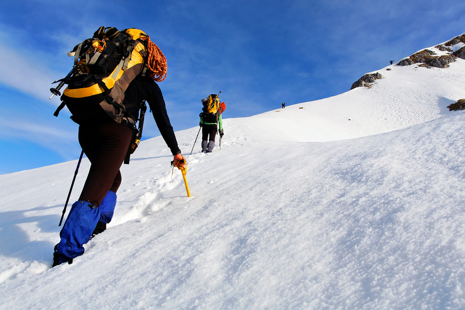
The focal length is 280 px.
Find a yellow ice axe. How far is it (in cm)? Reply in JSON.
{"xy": [182, 172], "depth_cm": 241.0}
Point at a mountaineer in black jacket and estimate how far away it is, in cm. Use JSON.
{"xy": [108, 165], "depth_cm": 167.0}
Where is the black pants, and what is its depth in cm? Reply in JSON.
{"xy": [103, 158], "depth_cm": 166.7}
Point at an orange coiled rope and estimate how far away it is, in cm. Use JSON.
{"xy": [155, 61], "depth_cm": 189.5}
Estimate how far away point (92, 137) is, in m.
1.718
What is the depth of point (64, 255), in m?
1.516
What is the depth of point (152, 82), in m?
1.989
